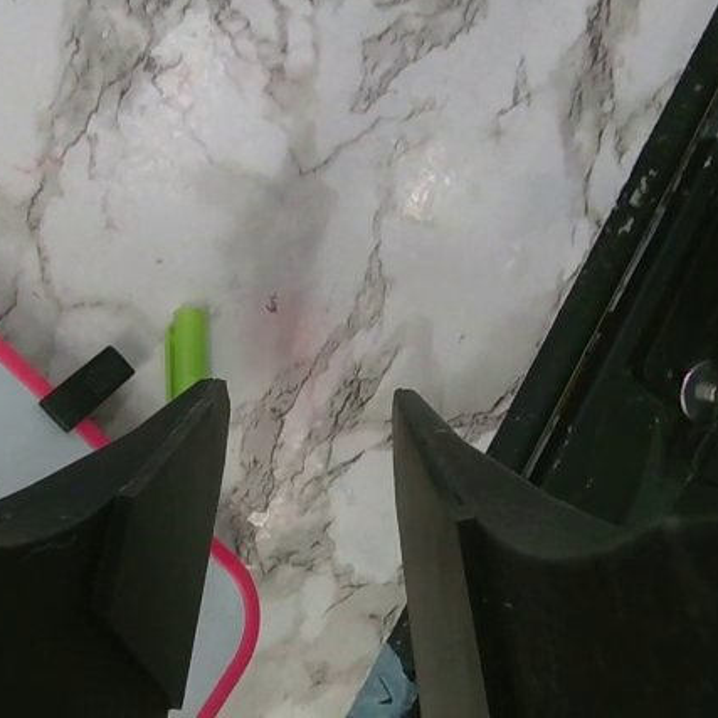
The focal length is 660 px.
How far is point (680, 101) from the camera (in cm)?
28.4
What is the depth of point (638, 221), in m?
0.28
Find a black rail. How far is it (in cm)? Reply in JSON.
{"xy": [696, 249], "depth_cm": 28.3}
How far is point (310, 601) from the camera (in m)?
0.26
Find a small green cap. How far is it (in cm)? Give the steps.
Position in the image: (189, 352)
Edges: (165, 353), (207, 353)
Apparent span = 207 - 165 = 42 px
Physical span ≈ 1.5 cm
Distance = focal length · physical span / apparent span = 660 · 1.5 / 42 = 23.6 cm
